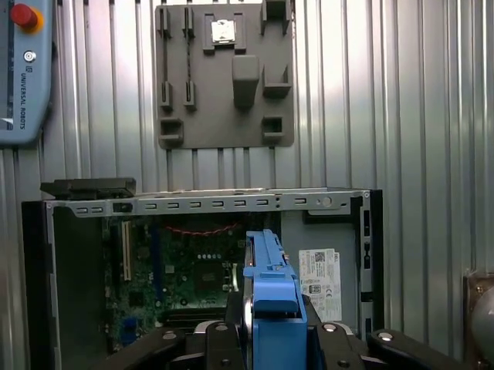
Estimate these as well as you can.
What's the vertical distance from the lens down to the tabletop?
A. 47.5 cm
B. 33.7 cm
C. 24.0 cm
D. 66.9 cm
A

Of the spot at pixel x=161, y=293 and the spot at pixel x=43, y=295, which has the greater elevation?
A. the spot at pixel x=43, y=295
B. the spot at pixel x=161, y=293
A

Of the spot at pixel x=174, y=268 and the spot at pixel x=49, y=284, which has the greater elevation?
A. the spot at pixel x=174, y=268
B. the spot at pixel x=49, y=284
B

